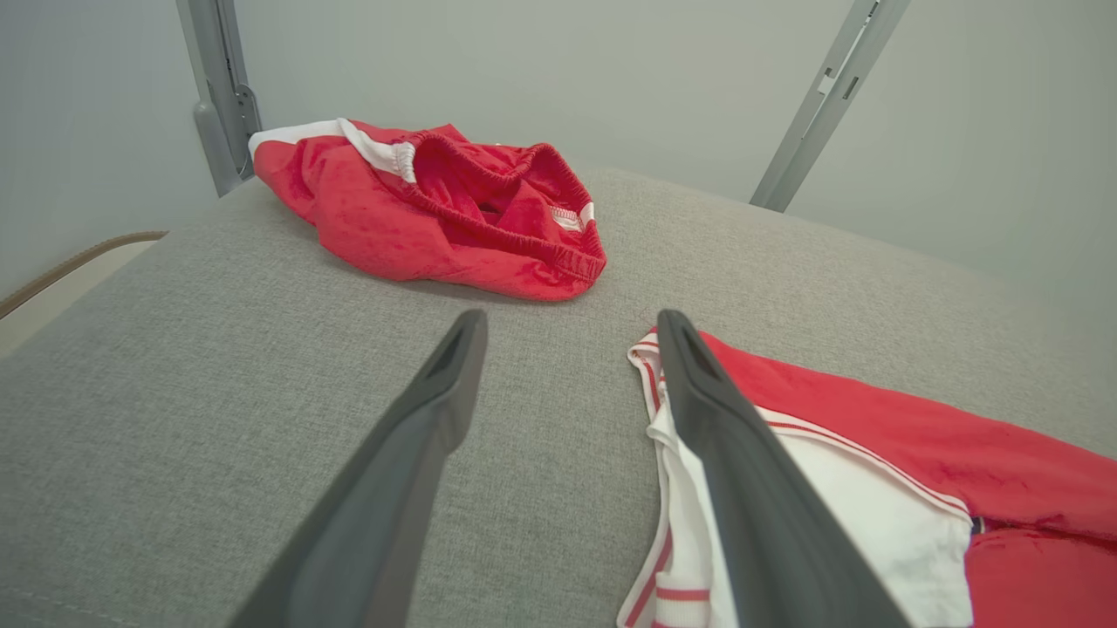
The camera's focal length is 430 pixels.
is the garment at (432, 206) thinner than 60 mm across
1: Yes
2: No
2: No
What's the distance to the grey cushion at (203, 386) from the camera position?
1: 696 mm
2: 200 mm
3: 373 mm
2: 200 mm
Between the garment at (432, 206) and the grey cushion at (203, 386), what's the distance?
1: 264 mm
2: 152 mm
2: 152 mm
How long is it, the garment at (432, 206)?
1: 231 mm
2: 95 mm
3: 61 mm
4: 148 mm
1: 231 mm
